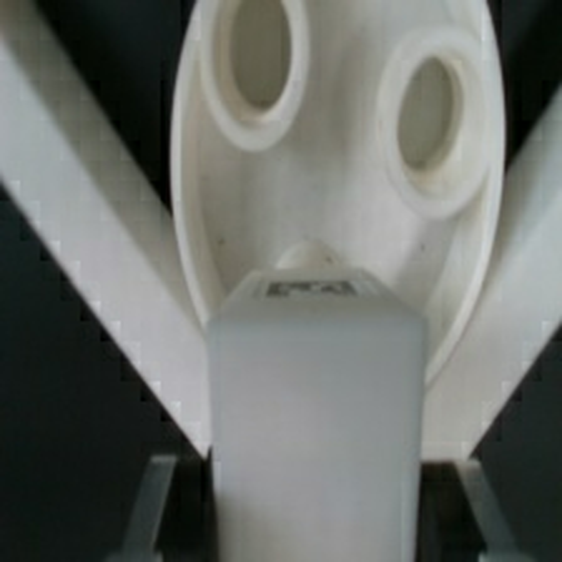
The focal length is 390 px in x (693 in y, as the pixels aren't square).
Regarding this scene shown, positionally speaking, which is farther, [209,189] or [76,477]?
[76,477]

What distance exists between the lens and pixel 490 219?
12.5cm

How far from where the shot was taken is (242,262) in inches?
6.08

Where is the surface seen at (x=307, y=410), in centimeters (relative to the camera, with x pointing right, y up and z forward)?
(0.4, -1.4, 7.1)

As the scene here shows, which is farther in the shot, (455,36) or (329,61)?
(329,61)

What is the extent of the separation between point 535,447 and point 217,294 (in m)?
0.139

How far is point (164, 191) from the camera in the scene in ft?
0.507

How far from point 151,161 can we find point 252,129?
1.87 inches

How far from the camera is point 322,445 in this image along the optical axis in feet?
0.237

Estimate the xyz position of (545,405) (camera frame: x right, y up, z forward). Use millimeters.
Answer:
(108, -30, 165)

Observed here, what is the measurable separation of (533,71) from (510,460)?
0.090 m

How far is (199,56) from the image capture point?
0.400 feet

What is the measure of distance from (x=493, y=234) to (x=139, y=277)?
116 millimetres

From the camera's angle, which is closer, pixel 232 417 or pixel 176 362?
pixel 232 417

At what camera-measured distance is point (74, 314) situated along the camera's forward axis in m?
0.166

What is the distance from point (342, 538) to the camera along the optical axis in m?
0.074

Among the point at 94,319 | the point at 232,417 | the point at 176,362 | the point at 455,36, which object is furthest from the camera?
the point at 94,319

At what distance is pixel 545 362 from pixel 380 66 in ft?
0.321

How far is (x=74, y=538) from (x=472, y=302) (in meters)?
0.181

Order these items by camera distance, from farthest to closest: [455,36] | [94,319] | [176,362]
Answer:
[94,319], [176,362], [455,36]

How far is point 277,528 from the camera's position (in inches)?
2.92

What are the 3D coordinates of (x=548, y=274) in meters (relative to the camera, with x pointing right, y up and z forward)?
(0.085, 0.000, 0.128)

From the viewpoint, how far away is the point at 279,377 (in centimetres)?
7.1
